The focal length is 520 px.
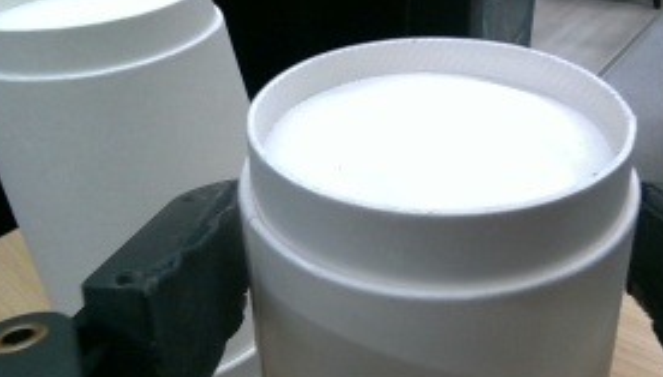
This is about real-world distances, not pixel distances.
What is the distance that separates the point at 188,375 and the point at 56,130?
7.9cm

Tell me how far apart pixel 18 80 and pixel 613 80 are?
91.92 inches

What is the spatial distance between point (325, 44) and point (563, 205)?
5.217ft

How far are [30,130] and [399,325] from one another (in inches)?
4.24

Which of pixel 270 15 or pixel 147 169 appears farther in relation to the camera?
pixel 270 15

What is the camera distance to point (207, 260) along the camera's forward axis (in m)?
0.079

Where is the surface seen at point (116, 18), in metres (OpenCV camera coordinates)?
(-0.047, -0.038, 0.123)

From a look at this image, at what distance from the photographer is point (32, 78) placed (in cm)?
12.4

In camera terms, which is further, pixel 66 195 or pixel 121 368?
pixel 66 195

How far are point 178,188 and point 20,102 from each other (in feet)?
0.129

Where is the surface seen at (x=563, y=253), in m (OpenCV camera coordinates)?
(0.028, 0.008, 0.060)

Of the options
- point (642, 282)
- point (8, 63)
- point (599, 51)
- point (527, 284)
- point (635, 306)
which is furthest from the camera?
point (599, 51)

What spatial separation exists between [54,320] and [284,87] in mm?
47

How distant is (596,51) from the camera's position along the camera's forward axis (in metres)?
2.312

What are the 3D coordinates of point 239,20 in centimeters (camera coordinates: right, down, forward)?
(-23.9, -44.7, 141.9)

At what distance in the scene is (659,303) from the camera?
80mm

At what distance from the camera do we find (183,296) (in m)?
0.074

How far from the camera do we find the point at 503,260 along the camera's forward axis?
5.9cm

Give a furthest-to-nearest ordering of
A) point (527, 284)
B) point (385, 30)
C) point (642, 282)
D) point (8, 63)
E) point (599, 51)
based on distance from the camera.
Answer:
point (599, 51), point (385, 30), point (8, 63), point (642, 282), point (527, 284)

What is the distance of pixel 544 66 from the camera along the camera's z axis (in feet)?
0.294

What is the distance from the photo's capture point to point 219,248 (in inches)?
3.23

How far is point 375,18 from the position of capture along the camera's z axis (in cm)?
145.1

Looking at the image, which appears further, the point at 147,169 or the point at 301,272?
the point at 147,169
